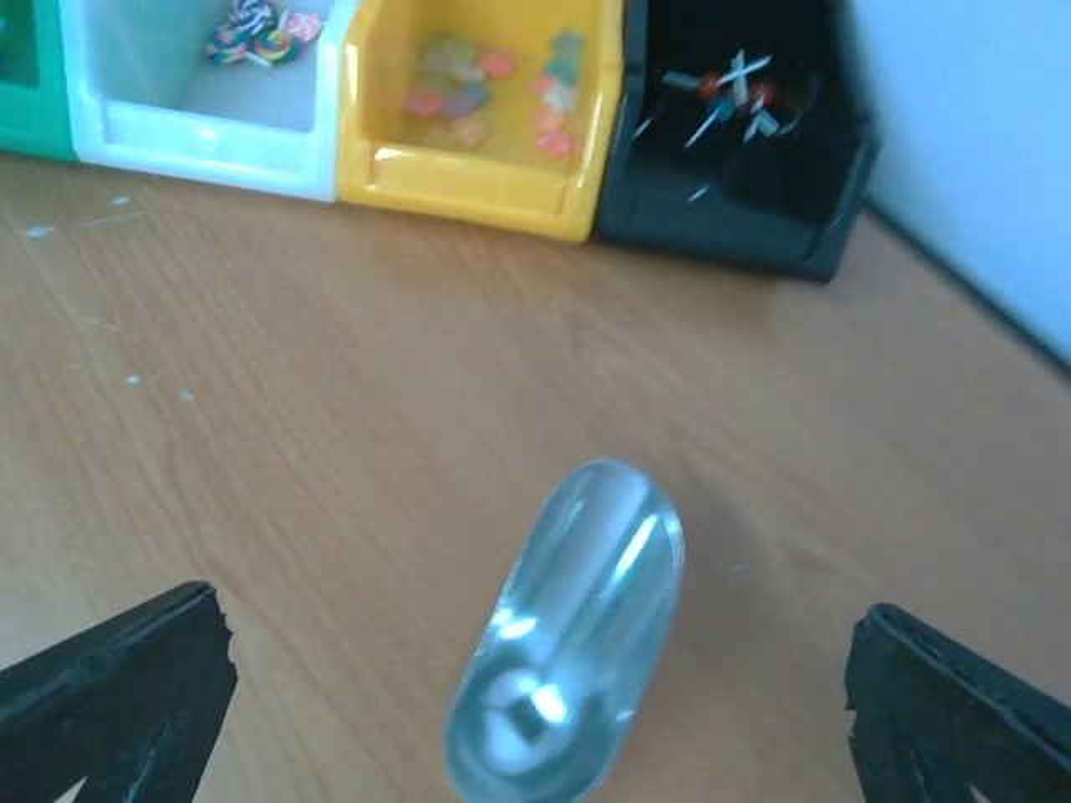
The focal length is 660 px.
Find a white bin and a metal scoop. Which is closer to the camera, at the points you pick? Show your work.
White bin: pixel (154, 109), depth ≈ 29.4 cm
Metal scoop: pixel (559, 673), depth ≈ 21.3 cm
Comparison: 21.3 < 29.4
Closer: metal scoop
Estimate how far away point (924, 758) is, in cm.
8.2
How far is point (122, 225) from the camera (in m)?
0.319
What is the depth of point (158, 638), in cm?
7.8
